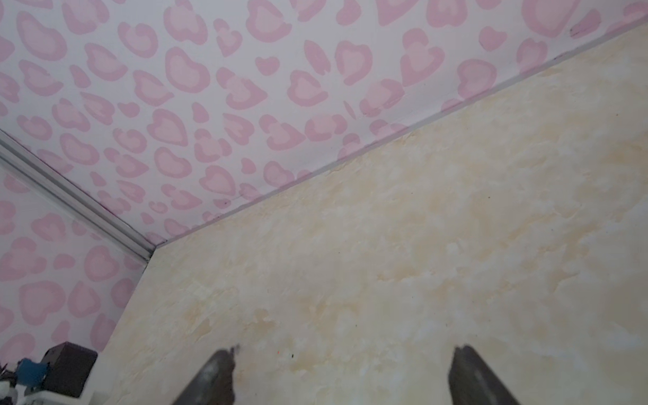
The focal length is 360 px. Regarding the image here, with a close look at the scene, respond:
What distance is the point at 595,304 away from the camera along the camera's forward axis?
0.896 ft

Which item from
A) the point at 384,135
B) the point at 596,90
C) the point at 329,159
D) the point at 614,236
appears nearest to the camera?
the point at 614,236

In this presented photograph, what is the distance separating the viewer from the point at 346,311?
16.15 inches

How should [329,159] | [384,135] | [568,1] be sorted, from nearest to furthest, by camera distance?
[568,1]
[384,135]
[329,159]

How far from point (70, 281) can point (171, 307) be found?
10.56 inches

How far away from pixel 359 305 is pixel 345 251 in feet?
0.263

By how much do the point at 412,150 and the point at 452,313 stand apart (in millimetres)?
239

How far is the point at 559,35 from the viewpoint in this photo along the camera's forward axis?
451mm

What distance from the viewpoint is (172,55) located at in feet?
1.784

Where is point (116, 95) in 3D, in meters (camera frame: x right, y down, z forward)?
(-0.350, -0.171, 0.603)

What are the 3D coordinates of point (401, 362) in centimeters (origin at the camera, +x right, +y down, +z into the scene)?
(7.3, 13.6, 34.0)

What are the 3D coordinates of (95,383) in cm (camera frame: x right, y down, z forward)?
(-16.8, 12.3, 28.5)

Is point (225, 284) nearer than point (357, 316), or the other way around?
point (357, 316)

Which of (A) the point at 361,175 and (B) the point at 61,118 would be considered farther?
(B) the point at 61,118

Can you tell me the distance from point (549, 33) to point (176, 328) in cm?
68.2

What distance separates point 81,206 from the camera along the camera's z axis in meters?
0.770

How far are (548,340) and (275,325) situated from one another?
0.988ft

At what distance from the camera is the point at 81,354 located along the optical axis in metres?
0.284

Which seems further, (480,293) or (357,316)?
(357,316)

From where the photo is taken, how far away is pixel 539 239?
327 millimetres

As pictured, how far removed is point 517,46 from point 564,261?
1.007ft

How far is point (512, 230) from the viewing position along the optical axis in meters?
0.347

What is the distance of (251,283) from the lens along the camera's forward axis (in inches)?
21.43
